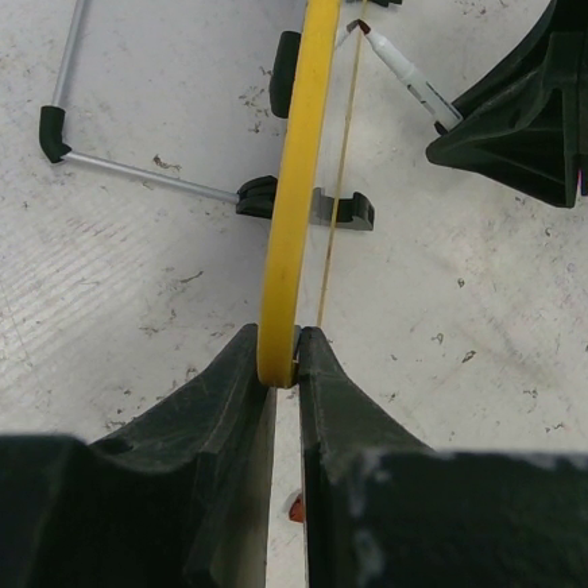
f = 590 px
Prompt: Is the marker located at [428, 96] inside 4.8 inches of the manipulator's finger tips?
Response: No

